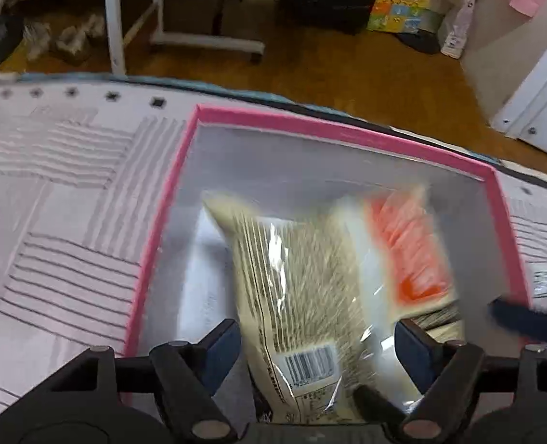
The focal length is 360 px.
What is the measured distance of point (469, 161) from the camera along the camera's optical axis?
8.30 inches

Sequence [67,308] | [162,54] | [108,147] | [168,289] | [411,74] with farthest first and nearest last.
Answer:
1. [411,74]
2. [162,54]
3. [108,147]
4. [67,308]
5. [168,289]

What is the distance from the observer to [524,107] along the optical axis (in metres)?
1.038

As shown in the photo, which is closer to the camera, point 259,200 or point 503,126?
point 259,200

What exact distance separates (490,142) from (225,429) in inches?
53.67

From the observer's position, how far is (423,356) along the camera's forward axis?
100 millimetres

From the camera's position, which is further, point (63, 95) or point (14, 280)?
point (63, 95)

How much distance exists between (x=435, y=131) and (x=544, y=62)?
484 mm

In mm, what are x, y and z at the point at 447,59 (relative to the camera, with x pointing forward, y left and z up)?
(1383, -766, 758)

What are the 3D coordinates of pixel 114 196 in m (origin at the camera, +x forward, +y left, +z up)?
(0.277, 0.131, 0.022)

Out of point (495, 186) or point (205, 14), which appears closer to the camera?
point (495, 186)

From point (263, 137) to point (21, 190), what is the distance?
22.6 centimetres

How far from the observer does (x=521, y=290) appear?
6.89 inches

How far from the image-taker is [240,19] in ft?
4.064

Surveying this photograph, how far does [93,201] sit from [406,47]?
4.878ft

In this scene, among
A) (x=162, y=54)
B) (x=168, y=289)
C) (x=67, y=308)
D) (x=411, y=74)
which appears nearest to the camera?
(x=168, y=289)

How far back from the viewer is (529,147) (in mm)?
1168

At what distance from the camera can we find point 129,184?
28.6 centimetres

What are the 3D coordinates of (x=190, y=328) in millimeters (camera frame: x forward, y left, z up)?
(234, 57, -71)

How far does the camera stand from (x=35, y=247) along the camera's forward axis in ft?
0.788

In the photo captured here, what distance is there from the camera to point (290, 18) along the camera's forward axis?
128.9 centimetres

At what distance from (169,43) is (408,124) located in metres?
0.820

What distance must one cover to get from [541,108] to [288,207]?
1.289 m
